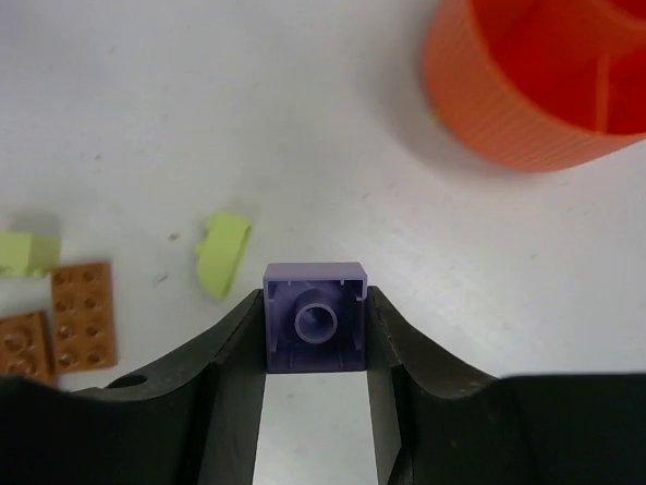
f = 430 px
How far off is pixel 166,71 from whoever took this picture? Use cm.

About 28.4 centimeters

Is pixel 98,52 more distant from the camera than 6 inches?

Yes

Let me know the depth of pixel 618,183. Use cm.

About 30.3 centimeters

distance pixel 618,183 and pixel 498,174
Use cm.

About 9.2 centimeters

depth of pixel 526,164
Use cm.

About 26.2 centimeters

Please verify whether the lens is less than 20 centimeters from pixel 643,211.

No

